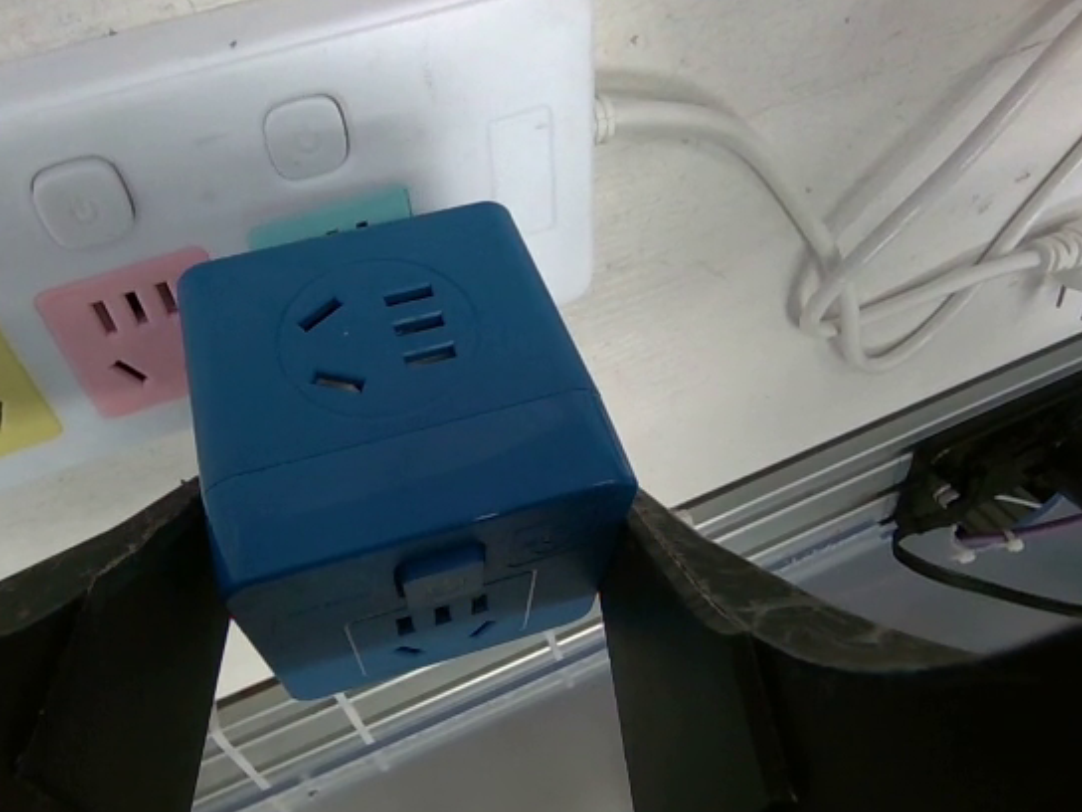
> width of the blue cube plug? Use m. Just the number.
0.058
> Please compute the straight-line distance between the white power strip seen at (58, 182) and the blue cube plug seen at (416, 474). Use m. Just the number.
0.085
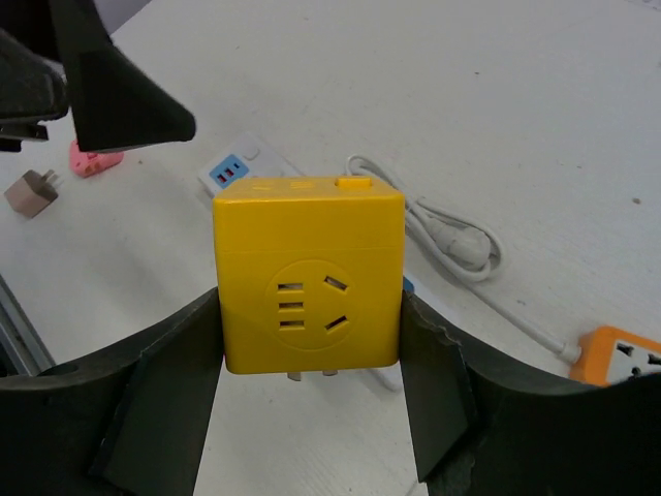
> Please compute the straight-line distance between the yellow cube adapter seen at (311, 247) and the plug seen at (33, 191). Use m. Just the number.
0.505
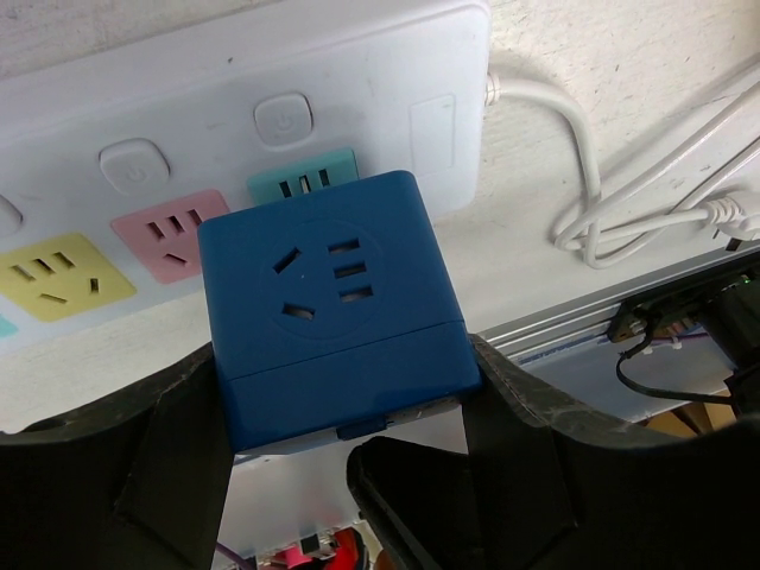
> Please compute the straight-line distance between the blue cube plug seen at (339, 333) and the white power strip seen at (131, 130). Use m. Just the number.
0.079
